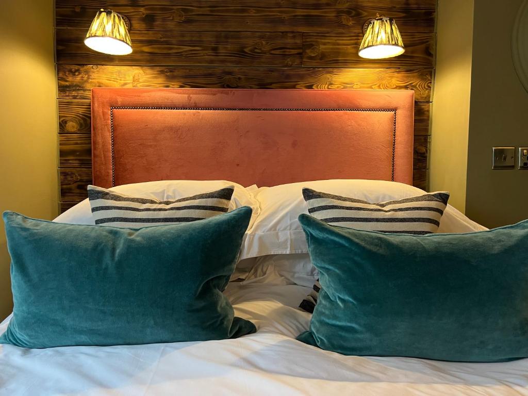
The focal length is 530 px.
**Can you see whether the black and white striped cushion at (375, 218) or the orange upholstered headboard at (250, 135) is farther from the camera?**
The orange upholstered headboard.

**Grasp planning: width of the wall-mounted lamp at (109, 34)? A rough figure will do. Spell it out.**
Twenty-one centimetres.

**What is the true length of the orange upholstered headboard at (250, 135), not its size in pixels? A rough figure will do. Spell it out.**
One hundred forty-seven centimetres.

